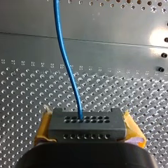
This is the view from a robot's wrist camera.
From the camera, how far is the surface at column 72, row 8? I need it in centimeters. The surface at column 72, row 8 is at a depth of 40.7 cm.
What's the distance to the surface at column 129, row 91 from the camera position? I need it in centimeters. Measured from the camera, the surface at column 129, row 91 is 45.6 cm away.
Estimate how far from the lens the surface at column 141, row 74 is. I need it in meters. The estimated depth of the surface at column 141, row 74 from the camera is 0.446 m.
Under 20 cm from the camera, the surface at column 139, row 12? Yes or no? No
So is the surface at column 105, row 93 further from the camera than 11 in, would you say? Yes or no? Yes
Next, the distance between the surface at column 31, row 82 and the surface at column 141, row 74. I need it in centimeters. Going straight from the surface at column 31, row 82 to the surface at column 141, row 74 covers 23.2 cm.
